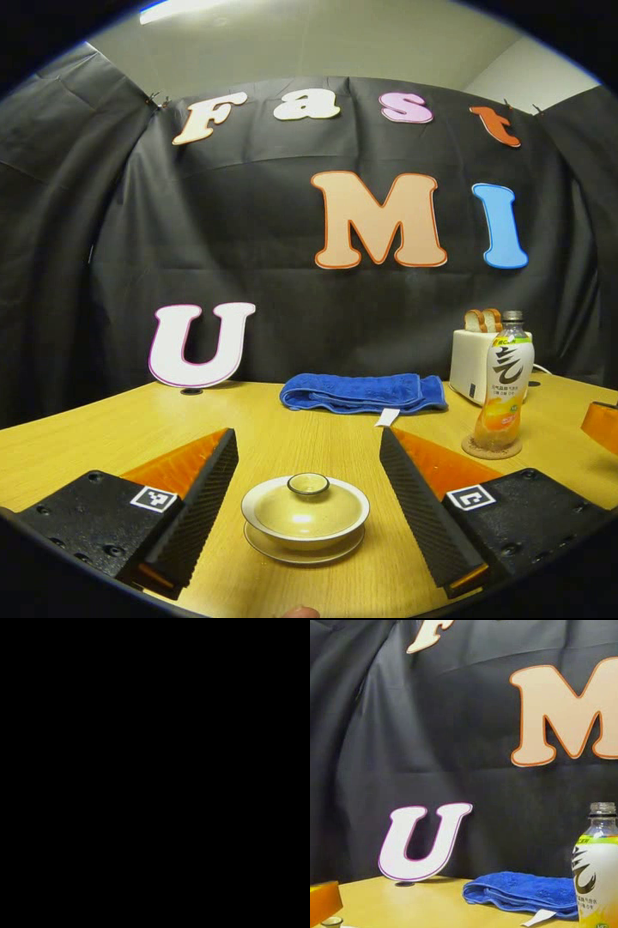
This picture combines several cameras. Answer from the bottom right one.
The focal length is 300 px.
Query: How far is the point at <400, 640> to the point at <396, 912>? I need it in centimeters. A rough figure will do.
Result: 131 cm
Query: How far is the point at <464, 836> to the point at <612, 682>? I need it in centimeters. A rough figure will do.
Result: 68 cm
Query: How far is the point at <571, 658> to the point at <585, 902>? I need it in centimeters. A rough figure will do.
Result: 76 cm
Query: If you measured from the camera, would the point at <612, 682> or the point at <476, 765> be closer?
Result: The point at <612, 682>
